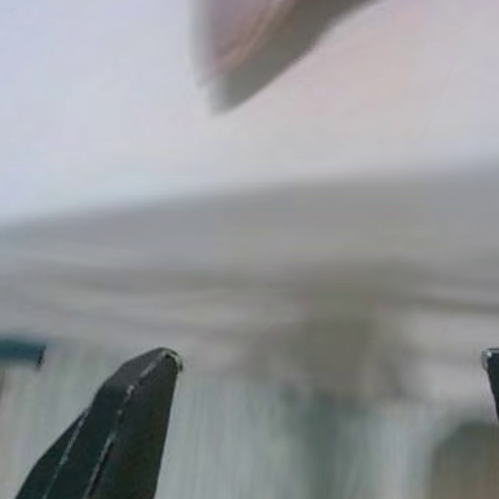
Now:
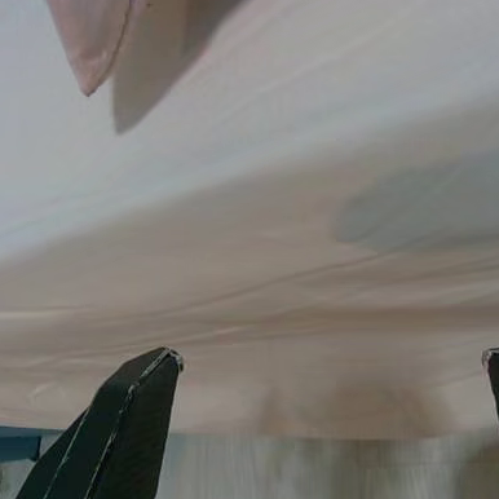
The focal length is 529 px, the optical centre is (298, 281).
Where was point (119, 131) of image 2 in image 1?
[215, 111]
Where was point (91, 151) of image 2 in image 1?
[181, 126]
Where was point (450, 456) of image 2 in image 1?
[434, 416]
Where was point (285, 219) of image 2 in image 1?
[357, 217]
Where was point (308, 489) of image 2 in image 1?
[298, 428]
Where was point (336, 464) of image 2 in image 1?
[327, 409]
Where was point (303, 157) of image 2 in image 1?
[386, 168]
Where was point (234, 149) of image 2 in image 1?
[324, 151]
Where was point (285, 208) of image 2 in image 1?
[359, 208]
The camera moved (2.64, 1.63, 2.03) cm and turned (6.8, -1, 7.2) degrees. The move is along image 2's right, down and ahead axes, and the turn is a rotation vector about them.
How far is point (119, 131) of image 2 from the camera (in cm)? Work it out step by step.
Same point in image 1: (215, 111)
Lens distortion: small
With the camera's turn undone = (215, 111) rotated by (-6.8, 1, -7.2) degrees = (211, 189)
Shift in x = 211 - 119 = 92 px
Pixels from centre = 211 - 298 = -87 px
Depth = (focal length × move right - pixels from centre × move ahead) / shift = (529 × 2.64 - (-87) × 2.03) / 92 = (1396.56 - (-176.61)) / 92 = 1573.17 / 92 = 17.1 cm
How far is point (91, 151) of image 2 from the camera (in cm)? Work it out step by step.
Same point in image 1: (181, 126)
Lens distortion: small
With the camera's turn undone = (181, 126) rotated by (-6.8, 1, -7.2) degrees = (179, 207)
Shift in x = 179 - 91 = 88 px
Pixels from centre = 179 - 298 = -119 px
Depth = (focal length × move right - pixels from centre × move ahead) / shift = (529 × 2.64 - (-119) × 2.03) / 88 = (1396.56 - (-241.57)) / 88 = 1638.13 / 88 = 18.6 cm
